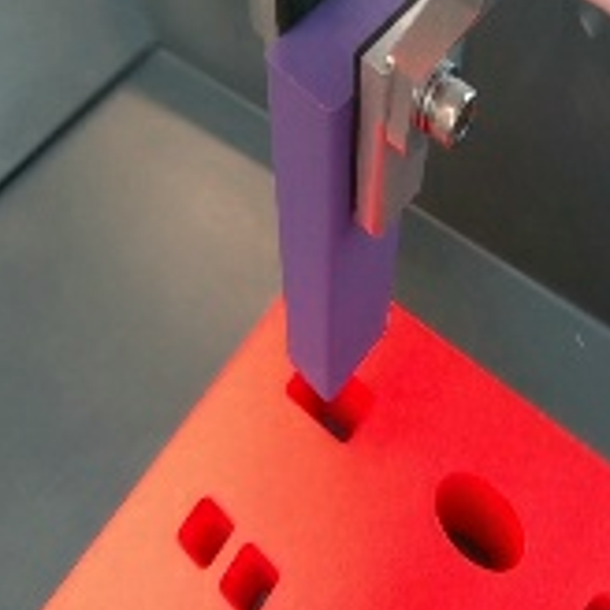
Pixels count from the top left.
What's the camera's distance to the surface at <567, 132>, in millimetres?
299 millimetres.
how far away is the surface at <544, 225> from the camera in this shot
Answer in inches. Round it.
13 inches.
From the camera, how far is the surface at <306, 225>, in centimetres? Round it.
15 centimetres.
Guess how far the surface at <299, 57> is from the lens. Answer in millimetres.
125 millimetres.
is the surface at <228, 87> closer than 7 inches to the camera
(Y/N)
N.
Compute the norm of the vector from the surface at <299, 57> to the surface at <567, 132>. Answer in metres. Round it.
0.22 metres.
